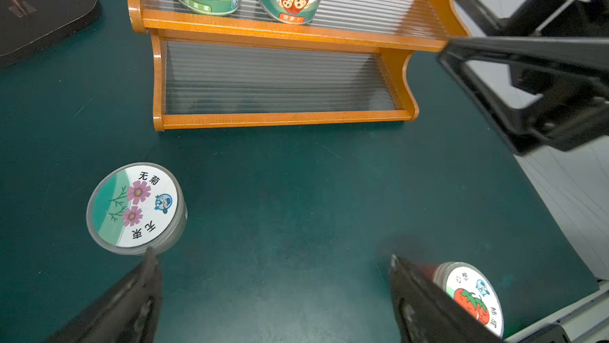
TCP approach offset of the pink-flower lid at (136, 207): 11.2 centimeters.
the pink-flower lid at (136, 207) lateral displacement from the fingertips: 13.7 centimeters to the left.
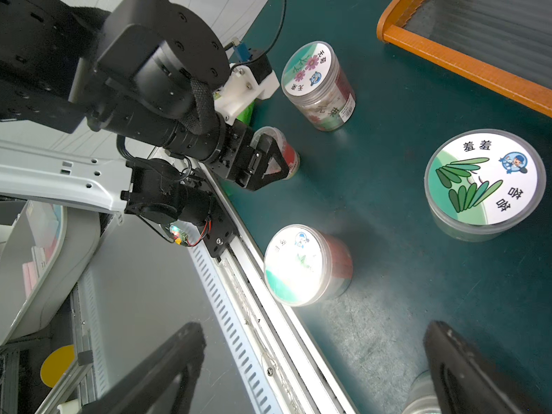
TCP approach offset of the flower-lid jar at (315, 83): 27.9 centimeters.
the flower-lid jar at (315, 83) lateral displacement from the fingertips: 0.3 centimeters to the right.
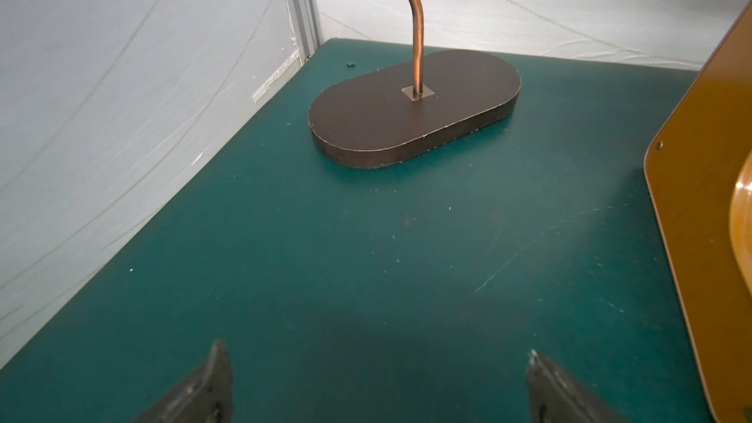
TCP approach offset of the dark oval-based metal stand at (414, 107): 22.0 centimeters.
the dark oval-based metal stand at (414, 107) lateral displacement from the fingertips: 3.1 centimeters to the right.
